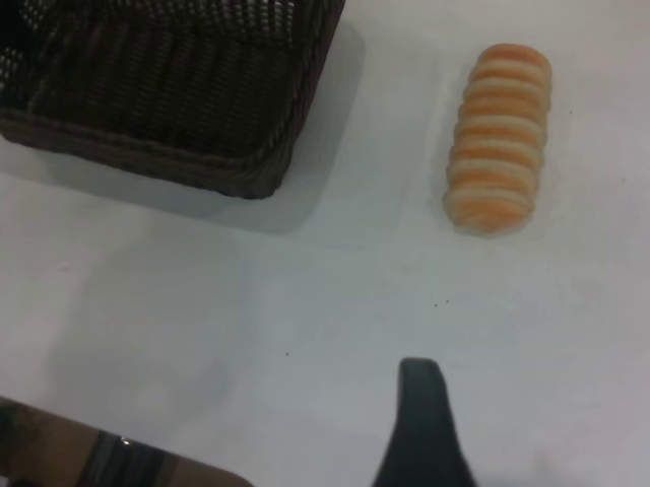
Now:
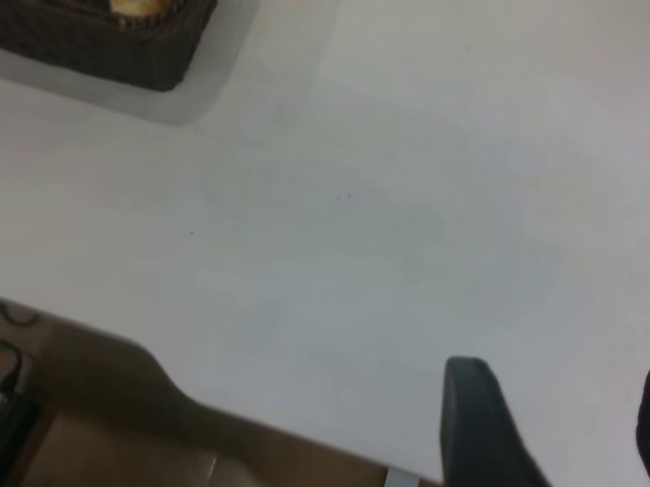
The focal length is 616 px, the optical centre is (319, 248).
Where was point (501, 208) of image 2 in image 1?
[622, 304]
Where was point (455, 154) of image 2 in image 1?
[563, 243]
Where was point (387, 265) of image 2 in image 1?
[494, 380]
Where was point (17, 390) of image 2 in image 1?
hidden
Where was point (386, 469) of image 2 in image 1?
out of view
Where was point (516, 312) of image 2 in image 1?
[648, 429]
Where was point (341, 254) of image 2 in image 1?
[443, 369]
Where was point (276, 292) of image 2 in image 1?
[377, 417]
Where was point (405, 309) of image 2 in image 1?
[519, 431]
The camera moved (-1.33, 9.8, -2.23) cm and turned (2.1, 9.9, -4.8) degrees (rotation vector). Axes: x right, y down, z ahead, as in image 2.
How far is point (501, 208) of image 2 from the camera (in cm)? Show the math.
Match in image 1: (622, 304)
Lens distortion: small
Corrected for the turn = (622, 304) rotated by (-2.1, -9.9, 4.8) degrees = (494, 342)
Disparity in y = 342 - 208 = 134 px
Pixels from centre = 342 - 248 = 94 px
Depth = (focal length * move down - pixels from centre * move ahead) / disparity = (616 * 9.8 - 94 * (-2.23)) / 134 = (6036.8 - (-209.62)) / 134 = 6246.42 / 134 = 46.6 cm
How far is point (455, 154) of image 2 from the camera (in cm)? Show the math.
Match in image 1: (563, 243)
Lens distortion: small
Corrected for the turn = (563, 243) rotated by (-2.1, -9.9, 4.8) degrees = (446, 280)
Disparity in y = 280 - 154 = 126 px
Pixels from centre = 280 - 248 = 32 px
Depth = (focal length * move down - pixels from centre * move ahead) / disparity = (616 * 9.8 - 32 * (-2.23)) / 126 = (6036.8 - (-71.36)) / 126 = 6108.16 / 126 = 48.5 cm
